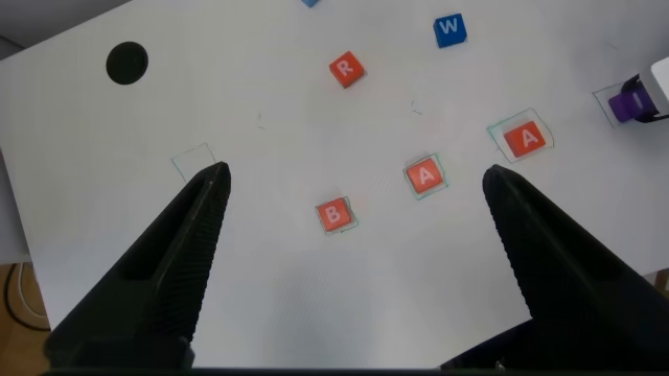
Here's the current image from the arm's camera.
* **the spot at (363,264) camera depth:** 38.2 centimeters.
* **the spot at (487,141) z distance from camera:** 38.3 centimeters.
* **the spot at (172,93)–the spot at (487,141) distance:** 38.7 centimeters.
* **the spot at (177,112) depth estimate:** 42.4 centimeters.
* **lens-to-spot at (172,93) distance:** 42.8 centimeters.
* **sensor-to-spot at (459,137) distance:** 38.6 centimeters.
